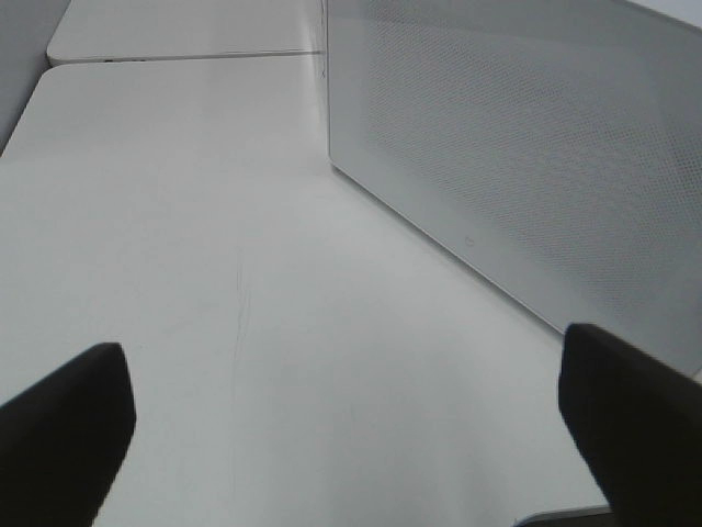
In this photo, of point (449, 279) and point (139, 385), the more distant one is point (449, 279).
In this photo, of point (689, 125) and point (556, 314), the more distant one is point (556, 314).
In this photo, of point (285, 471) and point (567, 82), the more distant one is point (285, 471).
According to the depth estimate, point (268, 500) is 339 mm from the camera.
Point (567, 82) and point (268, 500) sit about 300 mm from each other.
